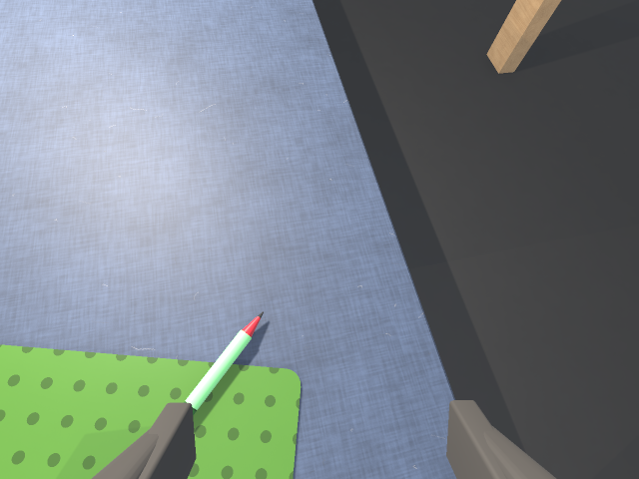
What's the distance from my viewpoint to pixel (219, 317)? 0.272 m
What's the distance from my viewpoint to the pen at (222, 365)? 0.246 m
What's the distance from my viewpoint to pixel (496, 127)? 1.269 m
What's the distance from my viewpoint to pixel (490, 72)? 1.397 m
